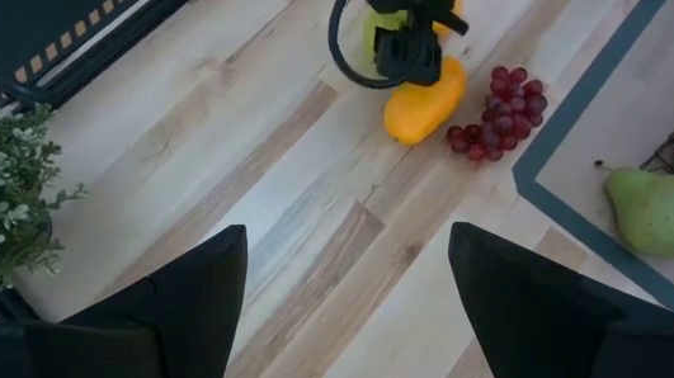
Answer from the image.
**Does the green pear have to be pushed rightward to align with the gripper, assuming the gripper remains in place?**
No

**Getting the red fruit at column 475, row 150 to the green pear means moving it which way on screen, right or left?**
Right

